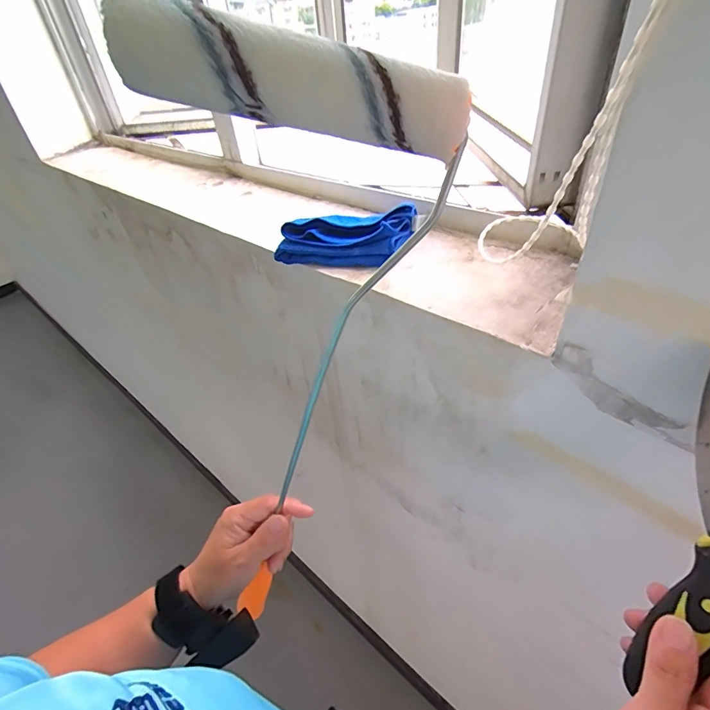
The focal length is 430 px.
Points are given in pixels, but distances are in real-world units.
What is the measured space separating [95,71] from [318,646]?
1572 mm

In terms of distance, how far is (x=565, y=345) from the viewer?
29.3cm

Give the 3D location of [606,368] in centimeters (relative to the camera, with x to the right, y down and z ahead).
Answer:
(16.8, 0.9, 28.4)

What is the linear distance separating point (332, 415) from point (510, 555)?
28.9cm

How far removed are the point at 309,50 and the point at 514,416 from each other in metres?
0.304

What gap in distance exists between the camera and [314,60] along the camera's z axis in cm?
17.4

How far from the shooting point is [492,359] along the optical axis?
13.72 inches

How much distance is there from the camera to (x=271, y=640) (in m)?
1.296

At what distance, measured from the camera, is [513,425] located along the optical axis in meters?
0.371

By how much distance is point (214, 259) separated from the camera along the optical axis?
0.631 meters

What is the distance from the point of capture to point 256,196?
2.160ft

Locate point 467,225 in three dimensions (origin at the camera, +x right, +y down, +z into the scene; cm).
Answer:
(12.4, -14.3, 47.1)

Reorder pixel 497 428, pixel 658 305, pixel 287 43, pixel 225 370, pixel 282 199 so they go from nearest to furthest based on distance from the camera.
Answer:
pixel 287 43 → pixel 658 305 → pixel 497 428 → pixel 282 199 → pixel 225 370

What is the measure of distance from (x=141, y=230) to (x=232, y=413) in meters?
1.076

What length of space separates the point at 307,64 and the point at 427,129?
0.056 meters

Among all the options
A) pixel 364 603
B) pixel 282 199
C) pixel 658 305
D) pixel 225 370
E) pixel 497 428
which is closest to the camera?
pixel 658 305

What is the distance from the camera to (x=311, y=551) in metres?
1.001

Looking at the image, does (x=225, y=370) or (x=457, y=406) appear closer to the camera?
(x=457, y=406)

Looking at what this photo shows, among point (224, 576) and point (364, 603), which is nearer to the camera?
point (224, 576)

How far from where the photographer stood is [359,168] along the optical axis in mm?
1039

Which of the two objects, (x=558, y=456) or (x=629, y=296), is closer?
(x=629, y=296)

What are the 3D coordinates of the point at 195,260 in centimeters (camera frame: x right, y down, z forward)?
(-25.9, -15.4, 69.1)

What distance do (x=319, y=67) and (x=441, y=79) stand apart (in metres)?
0.051
